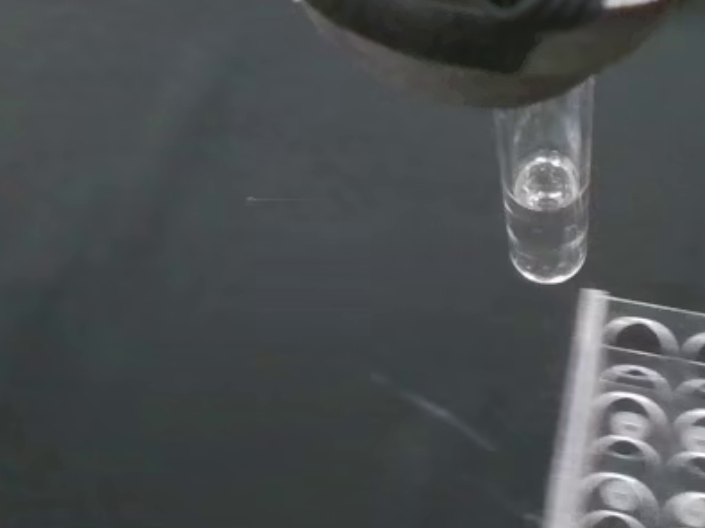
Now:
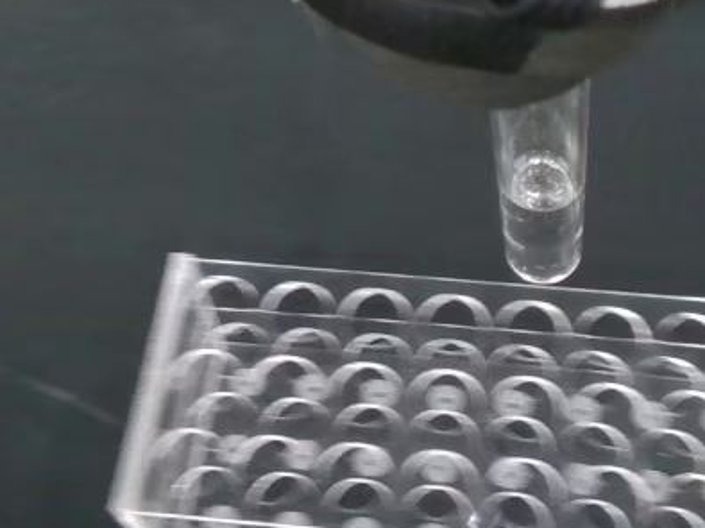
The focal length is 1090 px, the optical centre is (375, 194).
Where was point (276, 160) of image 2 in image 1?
[660, 196]
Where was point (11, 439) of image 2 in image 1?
[397, 454]
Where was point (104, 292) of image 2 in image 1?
[485, 317]
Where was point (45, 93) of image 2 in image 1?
[425, 114]
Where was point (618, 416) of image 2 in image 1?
out of view
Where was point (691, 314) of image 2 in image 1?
out of view
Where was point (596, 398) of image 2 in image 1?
out of view
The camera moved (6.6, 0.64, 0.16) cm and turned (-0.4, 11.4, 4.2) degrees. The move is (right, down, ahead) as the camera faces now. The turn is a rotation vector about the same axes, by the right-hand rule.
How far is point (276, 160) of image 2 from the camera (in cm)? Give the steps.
Match in image 1: (660, 196)
Lens distortion: small
Without the rotation = (660, 196) rotated by (0.4, -11.4, -4.2) degrees = (436, 176)
Shift in x = 436 − 276 = 160 px
Pixels from centre = 436 − 375 = 61 px
Depth = (focal length × move right − pixels from centre × move ahead) / shift = (1090 × 6.6 − 61 × 0.16) / 160 = (7194 − 9.76) / 160 = 7184.24 / 160 = 44.9 cm
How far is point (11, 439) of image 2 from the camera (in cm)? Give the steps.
Match in image 1: (397, 454)
Lens distortion: small
Without the rotation = (397, 454) rotated by (0.4, -11.4, -4.2) degrees = (198, 455)
Shift in x = 198 − 11 = 187 px
Pixels from centre = 198 − 375 = -177 px
Depth = (focal length × move right − pixels from centre × move ahead) / shift = (1090 × 6.6 − (-177) × 0.16) / 187 = (7194 − (-28.32)) / 187 = 7222.32 / 187 = 38.6 cm
